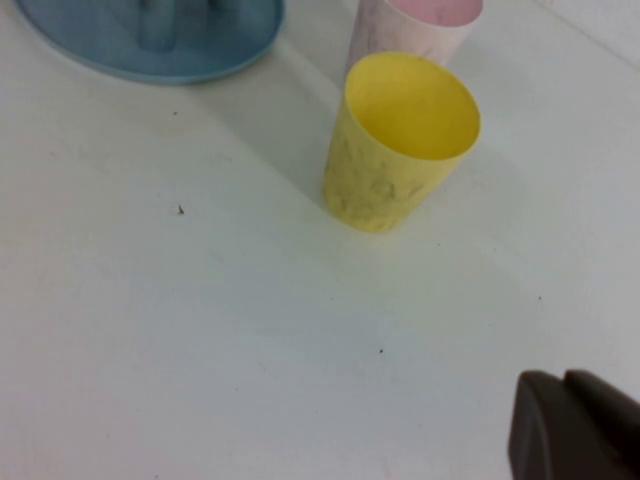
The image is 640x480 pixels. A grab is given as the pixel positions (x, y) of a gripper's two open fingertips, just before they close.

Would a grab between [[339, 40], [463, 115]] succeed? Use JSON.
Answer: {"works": false, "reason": "slips"}

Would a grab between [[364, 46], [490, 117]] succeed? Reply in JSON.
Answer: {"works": false, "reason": "misses"}

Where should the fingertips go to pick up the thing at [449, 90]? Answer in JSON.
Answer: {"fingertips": [[324, 103], [464, 178]]}

